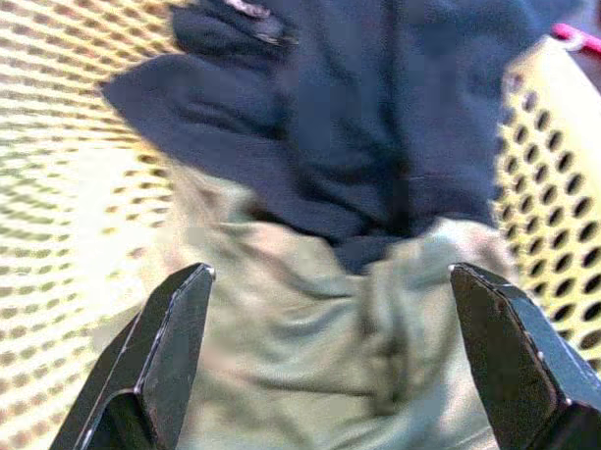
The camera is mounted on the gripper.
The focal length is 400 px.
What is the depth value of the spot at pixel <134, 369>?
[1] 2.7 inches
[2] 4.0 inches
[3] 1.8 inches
[1]
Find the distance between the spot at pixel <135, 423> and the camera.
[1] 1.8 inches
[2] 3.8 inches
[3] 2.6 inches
[3]
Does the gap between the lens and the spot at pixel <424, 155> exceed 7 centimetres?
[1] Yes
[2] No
[1]
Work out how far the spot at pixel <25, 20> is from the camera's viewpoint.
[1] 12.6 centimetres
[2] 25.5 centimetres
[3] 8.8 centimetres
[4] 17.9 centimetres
[4]
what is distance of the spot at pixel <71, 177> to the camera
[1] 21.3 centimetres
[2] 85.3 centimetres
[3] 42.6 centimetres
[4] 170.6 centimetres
[1]
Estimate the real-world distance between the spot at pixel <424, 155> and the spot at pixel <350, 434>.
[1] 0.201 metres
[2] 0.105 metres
[2]
